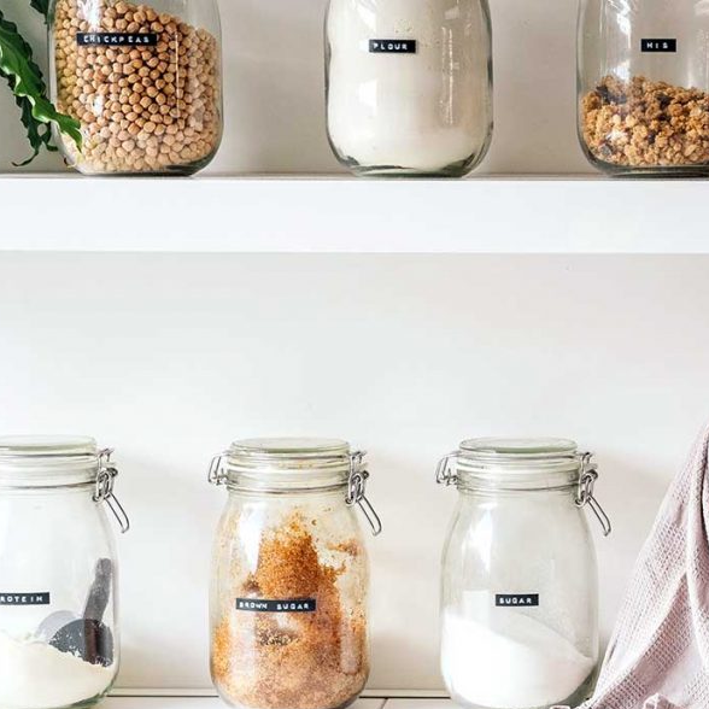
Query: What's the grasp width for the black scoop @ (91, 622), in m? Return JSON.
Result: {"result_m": 0.04}
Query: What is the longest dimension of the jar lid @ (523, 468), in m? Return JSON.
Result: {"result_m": 0.12}
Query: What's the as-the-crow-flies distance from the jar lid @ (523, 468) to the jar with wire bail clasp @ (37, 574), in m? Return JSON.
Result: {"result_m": 0.39}
